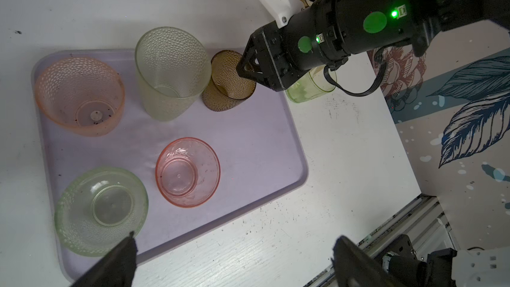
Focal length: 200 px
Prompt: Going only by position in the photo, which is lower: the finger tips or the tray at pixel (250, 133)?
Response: the finger tips

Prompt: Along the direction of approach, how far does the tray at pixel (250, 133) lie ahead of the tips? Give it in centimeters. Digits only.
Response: 26.4

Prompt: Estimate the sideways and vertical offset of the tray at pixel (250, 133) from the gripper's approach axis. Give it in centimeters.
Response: 3.3 to the right, 8.0 down

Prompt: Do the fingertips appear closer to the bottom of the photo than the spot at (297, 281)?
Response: no

